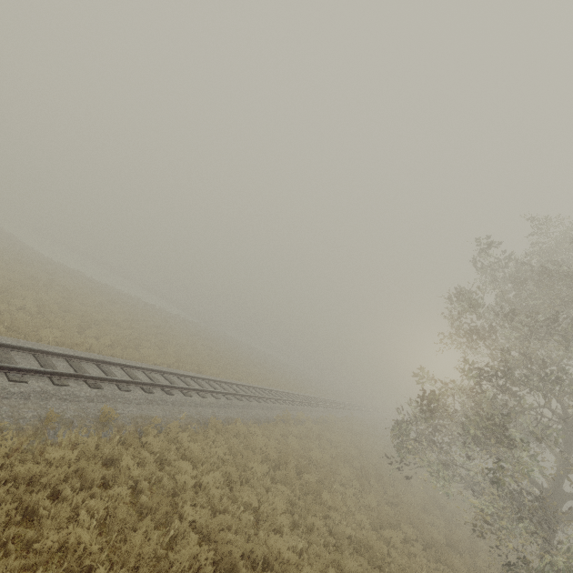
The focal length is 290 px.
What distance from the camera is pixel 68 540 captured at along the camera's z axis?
464 cm

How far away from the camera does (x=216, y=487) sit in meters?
8.88

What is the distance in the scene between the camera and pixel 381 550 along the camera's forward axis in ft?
30.0

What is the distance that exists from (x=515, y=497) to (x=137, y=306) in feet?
111

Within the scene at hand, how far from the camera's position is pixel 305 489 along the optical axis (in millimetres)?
10816

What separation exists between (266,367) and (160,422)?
2857 centimetres

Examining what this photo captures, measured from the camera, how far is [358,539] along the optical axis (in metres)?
9.49

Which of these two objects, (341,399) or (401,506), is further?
(341,399)

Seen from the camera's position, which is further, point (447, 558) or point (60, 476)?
point (447, 558)

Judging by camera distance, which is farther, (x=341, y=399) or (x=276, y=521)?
(x=341, y=399)

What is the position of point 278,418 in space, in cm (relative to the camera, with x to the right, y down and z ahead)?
(-47, 794, 1734)

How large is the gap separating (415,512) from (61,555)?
607 inches

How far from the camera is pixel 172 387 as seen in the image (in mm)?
12663

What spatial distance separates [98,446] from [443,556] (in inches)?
516

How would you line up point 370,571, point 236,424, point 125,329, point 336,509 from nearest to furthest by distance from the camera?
point 370,571 < point 336,509 < point 236,424 < point 125,329

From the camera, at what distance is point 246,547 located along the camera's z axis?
6463mm

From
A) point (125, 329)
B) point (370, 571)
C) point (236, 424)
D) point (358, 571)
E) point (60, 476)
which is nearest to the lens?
point (60, 476)

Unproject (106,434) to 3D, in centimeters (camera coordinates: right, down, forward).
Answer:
(-505, 417, 815)

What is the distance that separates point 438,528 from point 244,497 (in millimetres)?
11528
